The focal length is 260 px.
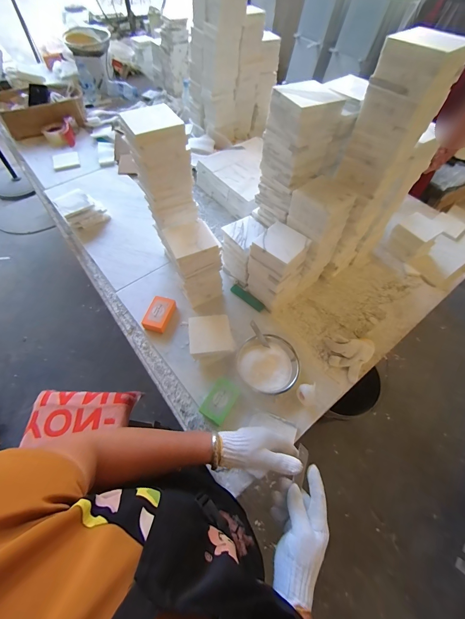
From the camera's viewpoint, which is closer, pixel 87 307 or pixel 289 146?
pixel 289 146

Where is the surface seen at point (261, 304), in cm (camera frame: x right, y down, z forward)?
(8.2, -1.4, 74.9)

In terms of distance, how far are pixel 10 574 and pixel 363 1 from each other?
2.956 metres

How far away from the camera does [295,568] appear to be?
0.368m

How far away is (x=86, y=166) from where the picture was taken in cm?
107.6

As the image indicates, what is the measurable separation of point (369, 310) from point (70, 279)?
1724 millimetres

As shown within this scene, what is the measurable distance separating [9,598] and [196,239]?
547 mm

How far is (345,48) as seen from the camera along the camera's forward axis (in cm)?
197.5

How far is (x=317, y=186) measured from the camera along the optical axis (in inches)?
23.03

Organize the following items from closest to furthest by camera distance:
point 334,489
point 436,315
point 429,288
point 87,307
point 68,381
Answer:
1. point 429,288
2. point 334,489
3. point 68,381
4. point 87,307
5. point 436,315

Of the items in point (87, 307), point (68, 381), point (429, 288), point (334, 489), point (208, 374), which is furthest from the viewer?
point (87, 307)

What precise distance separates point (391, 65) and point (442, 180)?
3.472ft

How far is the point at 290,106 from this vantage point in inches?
18.63

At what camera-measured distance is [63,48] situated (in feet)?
4.581

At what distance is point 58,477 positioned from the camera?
9.87 inches

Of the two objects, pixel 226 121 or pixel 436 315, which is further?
pixel 436 315

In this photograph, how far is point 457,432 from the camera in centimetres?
140.1

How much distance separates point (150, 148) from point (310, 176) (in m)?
0.362

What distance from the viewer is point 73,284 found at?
5.522ft

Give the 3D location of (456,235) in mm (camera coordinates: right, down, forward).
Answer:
(799, -265, 938)

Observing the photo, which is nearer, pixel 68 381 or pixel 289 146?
pixel 289 146

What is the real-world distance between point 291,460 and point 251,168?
3.034 ft

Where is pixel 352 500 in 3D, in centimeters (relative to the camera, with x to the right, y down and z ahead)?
(53.6, 85.4, 117.2)
